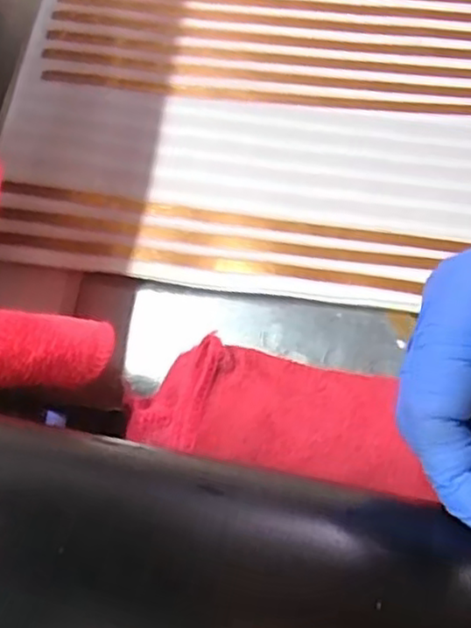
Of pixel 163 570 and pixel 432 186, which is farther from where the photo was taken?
pixel 432 186

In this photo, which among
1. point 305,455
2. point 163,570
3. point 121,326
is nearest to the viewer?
point 163,570

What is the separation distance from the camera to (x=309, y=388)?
0.274m

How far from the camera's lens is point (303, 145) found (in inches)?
13.90

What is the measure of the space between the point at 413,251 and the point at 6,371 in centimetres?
19.4

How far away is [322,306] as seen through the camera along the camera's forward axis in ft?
1.073

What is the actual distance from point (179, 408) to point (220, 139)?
0.499 feet

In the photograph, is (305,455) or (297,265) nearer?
(305,455)

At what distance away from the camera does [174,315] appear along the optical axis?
1.151ft

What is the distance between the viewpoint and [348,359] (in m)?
0.322

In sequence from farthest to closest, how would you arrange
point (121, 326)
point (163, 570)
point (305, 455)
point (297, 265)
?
point (121, 326), point (297, 265), point (305, 455), point (163, 570)

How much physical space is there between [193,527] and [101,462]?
31mm

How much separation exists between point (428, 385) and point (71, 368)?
0.391 feet

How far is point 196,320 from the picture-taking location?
346mm

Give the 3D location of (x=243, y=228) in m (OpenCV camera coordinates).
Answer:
(0.004, -0.042, 0.339)

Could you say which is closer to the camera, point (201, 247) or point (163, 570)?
point (163, 570)

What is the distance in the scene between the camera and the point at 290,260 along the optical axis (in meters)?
0.330

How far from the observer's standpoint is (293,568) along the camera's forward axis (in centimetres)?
19.0

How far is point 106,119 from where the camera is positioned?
1.524 feet

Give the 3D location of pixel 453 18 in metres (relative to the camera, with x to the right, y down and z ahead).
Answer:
(0.120, -0.163, 0.366)

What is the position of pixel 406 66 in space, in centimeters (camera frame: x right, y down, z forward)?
(9.2, -13.2, 35.9)

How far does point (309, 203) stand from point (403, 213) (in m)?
0.046

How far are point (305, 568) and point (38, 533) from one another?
69mm
